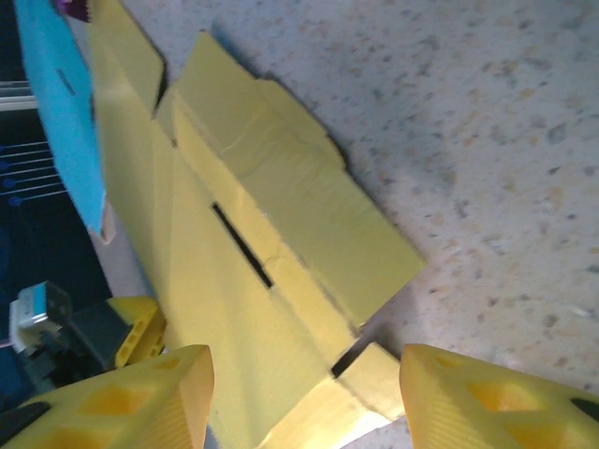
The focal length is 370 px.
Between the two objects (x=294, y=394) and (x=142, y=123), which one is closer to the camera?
(x=294, y=394)

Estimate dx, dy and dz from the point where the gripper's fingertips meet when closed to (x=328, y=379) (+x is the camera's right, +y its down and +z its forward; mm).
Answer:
(9, 24, 49)

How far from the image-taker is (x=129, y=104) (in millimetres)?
236

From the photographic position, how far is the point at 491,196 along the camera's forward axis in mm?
82

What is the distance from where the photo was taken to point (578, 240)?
0.071 meters

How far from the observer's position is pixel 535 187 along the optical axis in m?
0.075

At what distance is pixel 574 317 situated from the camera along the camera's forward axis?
76mm

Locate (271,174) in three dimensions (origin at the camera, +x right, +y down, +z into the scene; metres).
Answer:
(-0.010, -0.019, 0.128)

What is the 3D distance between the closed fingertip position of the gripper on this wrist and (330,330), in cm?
3.5

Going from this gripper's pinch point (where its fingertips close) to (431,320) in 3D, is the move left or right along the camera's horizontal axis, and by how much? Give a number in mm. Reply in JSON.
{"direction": "right", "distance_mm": 37}

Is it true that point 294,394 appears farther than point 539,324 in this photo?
Yes

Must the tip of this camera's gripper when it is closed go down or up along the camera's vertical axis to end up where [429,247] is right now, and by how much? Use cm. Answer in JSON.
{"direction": "up", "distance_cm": 2.9}

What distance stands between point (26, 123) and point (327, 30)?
852mm

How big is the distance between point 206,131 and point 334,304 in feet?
0.285

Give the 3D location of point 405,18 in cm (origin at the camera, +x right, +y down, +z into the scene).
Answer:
(2.5, -5.0, 8.6)

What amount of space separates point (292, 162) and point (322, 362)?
0.255ft

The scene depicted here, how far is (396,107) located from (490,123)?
0.082ft

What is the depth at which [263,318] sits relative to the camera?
0.169m

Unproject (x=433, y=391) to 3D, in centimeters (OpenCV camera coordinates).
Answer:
(2.6, 3.2, 7.2)

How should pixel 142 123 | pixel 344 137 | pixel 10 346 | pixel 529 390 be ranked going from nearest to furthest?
1. pixel 529 390
2. pixel 344 137
3. pixel 142 123
4. pixel 10 346

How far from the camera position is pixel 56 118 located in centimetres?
45.8

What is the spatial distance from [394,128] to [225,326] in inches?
6.15

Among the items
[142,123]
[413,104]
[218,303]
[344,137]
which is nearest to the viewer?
[413,104]

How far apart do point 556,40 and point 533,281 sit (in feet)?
0.159

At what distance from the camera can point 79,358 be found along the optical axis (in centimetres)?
29.2

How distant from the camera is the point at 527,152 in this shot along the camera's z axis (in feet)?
0.244

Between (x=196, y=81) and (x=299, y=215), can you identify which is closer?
(x=299, y=215)
